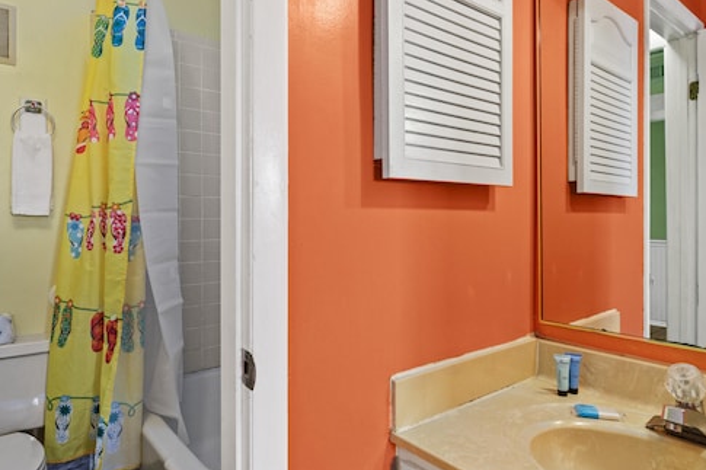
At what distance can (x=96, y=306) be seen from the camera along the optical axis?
67.8 inches

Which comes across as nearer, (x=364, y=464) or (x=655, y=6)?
(x=364, y=464)

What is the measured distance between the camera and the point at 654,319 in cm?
104

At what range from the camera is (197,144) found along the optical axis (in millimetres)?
2109

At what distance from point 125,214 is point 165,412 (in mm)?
741

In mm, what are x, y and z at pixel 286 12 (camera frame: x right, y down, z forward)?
(-111, -369, 739)

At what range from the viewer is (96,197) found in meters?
1.68

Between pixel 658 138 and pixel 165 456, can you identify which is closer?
pixel 658 138

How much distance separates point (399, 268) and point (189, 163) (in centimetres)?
150

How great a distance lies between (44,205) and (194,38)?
3.24 feet

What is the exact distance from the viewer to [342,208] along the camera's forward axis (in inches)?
32.9

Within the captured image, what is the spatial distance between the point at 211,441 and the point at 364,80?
1.85 m

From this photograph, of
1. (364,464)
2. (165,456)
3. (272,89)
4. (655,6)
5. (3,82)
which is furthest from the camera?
(3,82)

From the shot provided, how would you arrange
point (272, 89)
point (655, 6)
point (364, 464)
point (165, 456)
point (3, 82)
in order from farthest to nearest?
1. point (3, 82)
2. point (165, 456)
3. point (655, 6)
4. point (364, 464)
5. point (272, 89)

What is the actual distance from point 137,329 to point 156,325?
6 cm

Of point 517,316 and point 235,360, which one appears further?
point 517,316

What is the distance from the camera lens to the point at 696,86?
0.98 meters

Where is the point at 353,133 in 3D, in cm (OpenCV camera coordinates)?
(0, -19, 84)

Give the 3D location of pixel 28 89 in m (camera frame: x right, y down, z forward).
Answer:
(-1.35, -0.61, 1.89)

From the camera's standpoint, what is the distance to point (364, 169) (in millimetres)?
867

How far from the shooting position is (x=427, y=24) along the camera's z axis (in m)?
0.90

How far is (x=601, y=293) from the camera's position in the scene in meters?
1.15

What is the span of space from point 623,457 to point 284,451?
0.66 metres
